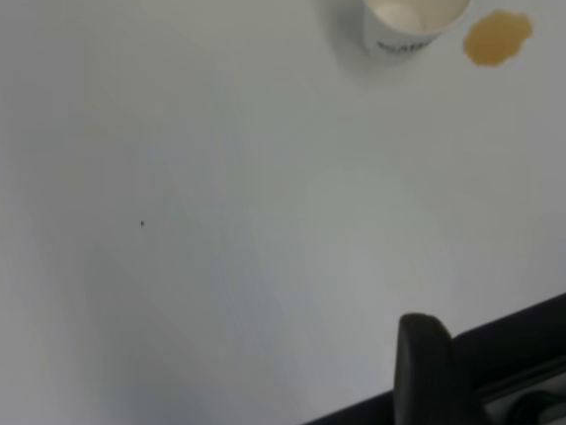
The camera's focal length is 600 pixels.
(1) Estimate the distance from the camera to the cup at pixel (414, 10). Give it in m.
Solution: 0.585 m
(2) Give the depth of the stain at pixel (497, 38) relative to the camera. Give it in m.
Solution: 0.591 m
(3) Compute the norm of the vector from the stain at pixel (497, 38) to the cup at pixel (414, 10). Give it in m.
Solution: 0.085 m
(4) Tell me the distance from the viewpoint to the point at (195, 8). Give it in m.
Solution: 0.594 m
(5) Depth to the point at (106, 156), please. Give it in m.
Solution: 0.577 m
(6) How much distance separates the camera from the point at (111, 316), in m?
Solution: 0.558 m
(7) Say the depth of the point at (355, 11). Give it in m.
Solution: 0.594 m
